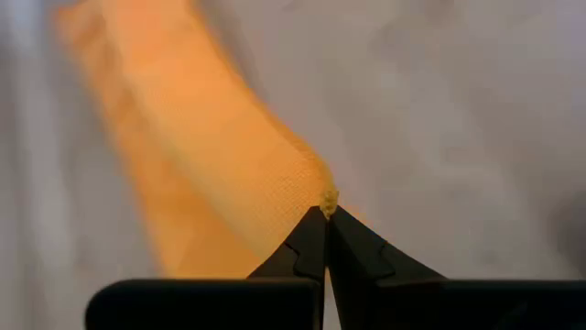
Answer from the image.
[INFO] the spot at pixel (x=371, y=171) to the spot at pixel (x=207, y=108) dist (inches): 6
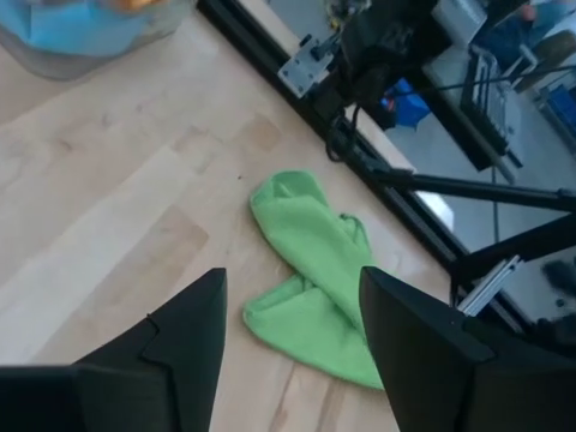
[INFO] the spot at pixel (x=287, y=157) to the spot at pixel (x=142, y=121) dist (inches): 8
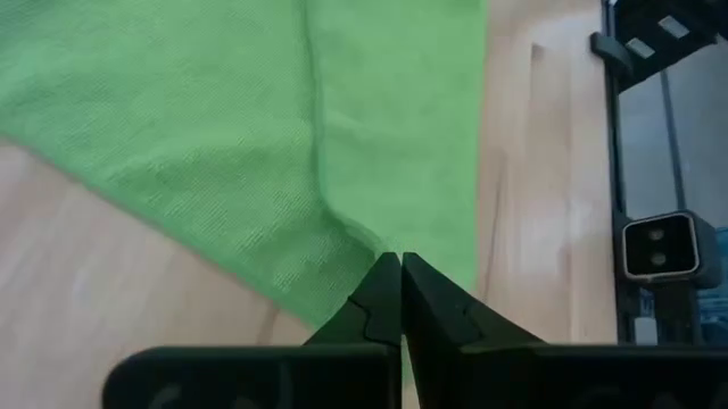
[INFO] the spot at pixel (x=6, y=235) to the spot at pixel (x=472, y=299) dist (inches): 7
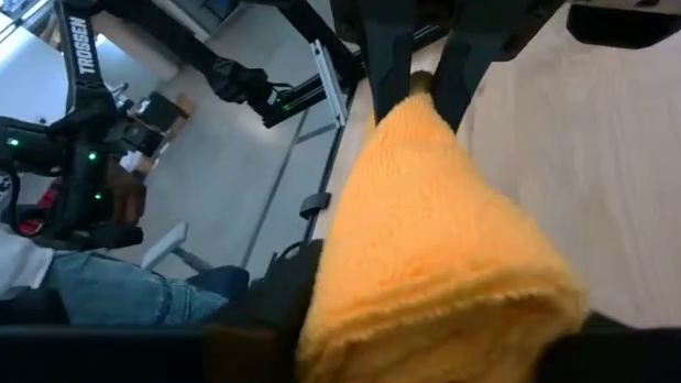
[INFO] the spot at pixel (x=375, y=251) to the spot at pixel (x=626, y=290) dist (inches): 10
